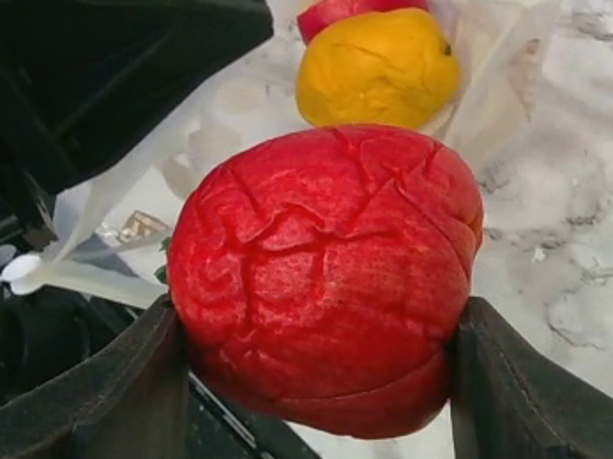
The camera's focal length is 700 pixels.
<question>The red fruit at (x=325, y=248): how wide?</question>
<answer>0.056 meters</answer>
<question>Guess how far the wrinkled yellow-orange fruit at (x=384, y=67) is from the lens.</question>
<answer>0.322 meters</answer>
<question>What distance is the red fruit at (x=325, y=248) from the camera at?</question>
<answer>0.119 meters</answer>
